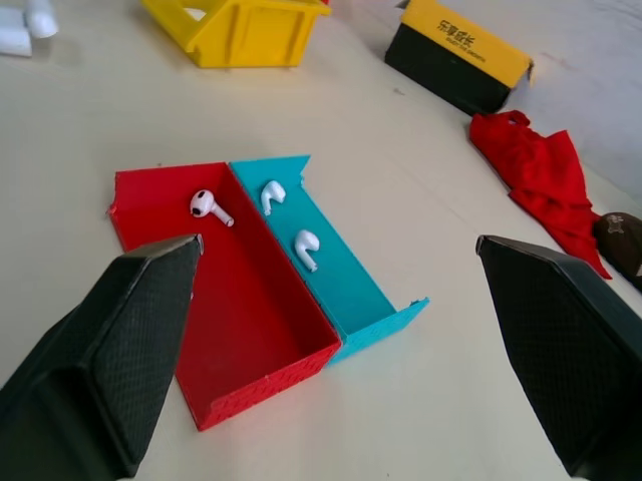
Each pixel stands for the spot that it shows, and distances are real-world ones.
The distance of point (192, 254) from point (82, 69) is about 348 mm.
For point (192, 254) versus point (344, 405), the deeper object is point (344, 405).
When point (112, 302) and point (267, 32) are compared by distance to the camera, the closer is point (112, 302).
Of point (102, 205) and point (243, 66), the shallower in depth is point (102, 205).
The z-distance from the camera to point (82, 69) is 350 mm.
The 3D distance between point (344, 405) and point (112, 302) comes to 191 mm.
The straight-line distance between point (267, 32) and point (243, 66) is 46 mm.
